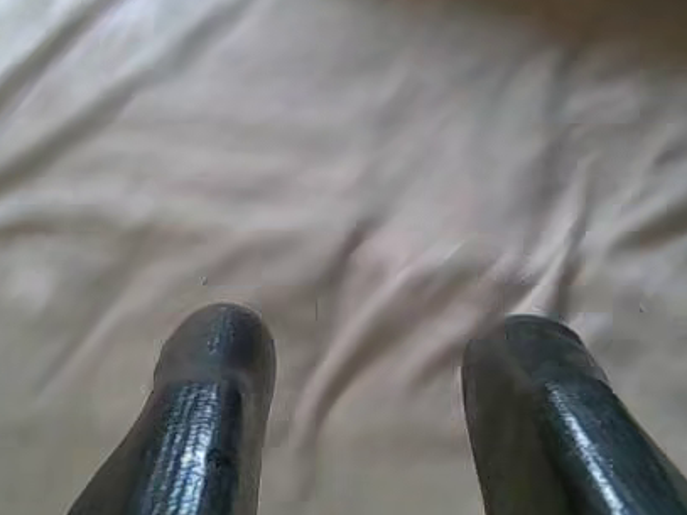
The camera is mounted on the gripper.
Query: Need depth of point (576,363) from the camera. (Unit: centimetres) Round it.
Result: 8 centimetres.
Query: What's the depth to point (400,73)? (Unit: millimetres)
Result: 536 millimetres.
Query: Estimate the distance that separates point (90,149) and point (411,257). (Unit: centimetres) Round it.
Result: 24 centimetres.
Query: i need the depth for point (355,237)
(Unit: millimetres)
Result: 437 millimetres.
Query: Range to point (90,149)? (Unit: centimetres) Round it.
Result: 47 centimetres.
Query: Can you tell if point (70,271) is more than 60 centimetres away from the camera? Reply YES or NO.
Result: NO.
